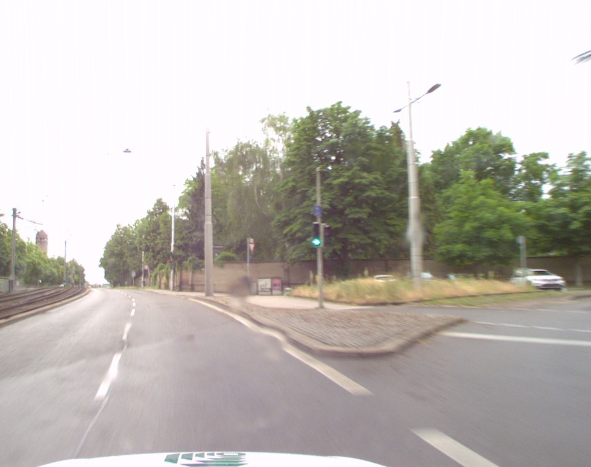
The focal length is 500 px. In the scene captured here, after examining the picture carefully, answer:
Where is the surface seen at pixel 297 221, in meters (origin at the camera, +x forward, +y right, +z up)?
(39.60, -0.19, 0.89)

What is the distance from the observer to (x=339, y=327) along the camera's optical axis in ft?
34.9

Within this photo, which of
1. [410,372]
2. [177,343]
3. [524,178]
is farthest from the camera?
[524,178]

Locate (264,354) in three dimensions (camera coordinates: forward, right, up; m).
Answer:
(8.49, -0.58, -2.05)

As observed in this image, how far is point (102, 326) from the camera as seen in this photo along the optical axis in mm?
11947

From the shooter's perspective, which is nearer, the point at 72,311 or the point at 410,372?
the point at 410,372

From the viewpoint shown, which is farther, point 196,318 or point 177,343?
point 196,318

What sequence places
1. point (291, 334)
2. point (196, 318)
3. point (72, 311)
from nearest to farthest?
point (291, 334)
point (196, 318)
point (72, 311)

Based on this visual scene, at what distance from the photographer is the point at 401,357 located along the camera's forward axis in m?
8.22

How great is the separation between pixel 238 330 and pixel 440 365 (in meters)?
5.08

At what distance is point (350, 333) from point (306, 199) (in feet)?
96.5

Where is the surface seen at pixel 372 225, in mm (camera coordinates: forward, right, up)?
(39297, 5307, 546)

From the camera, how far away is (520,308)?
15981mm

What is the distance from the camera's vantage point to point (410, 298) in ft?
60.5

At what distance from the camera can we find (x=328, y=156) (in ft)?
137

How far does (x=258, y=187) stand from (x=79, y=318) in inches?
1256

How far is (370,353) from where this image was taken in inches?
324

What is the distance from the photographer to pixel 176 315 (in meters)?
14.9

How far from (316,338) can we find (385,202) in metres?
32.8

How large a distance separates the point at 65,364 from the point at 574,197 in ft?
132

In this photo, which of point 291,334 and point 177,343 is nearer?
point 177,343

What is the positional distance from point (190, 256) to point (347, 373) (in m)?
39.6

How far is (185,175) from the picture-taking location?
55.6 meters
